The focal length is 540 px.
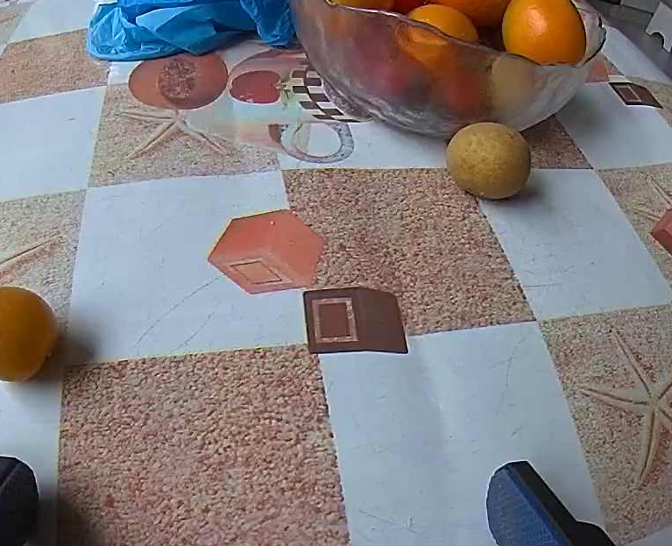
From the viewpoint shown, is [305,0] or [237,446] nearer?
[237,446]

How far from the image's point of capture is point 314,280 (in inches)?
5.80

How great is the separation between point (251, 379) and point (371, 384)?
29mm

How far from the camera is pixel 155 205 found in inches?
6.30

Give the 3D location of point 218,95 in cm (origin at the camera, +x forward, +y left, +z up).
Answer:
(20.2, 4.5, 7.1)

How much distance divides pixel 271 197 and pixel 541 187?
0.322ft

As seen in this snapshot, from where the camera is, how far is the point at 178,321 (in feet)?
0.44

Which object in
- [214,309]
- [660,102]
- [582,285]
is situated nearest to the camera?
[214,309]

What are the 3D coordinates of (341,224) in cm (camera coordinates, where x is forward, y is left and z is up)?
(16.2, -0.2, 1.4)

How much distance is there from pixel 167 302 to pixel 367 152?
9.1 cm

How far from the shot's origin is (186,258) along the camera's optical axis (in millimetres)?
147

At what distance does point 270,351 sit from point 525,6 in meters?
0.16

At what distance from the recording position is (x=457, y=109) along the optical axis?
0.17 metres

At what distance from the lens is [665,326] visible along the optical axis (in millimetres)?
152

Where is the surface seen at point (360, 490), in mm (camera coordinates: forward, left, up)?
(112, -6, -47)

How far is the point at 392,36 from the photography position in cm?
15.4

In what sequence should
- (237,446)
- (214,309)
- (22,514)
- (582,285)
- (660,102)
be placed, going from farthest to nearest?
(660,102) > (582,285) > (214,309) > (237,446) > (22,514)

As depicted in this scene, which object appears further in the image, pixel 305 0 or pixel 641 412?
pixel 305 0

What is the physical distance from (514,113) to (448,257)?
0.201 ft

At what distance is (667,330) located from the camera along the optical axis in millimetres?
151

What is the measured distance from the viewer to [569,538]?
0.259ft

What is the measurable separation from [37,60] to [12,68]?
1.3 cm

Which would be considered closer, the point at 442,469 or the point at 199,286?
the point at 442,469
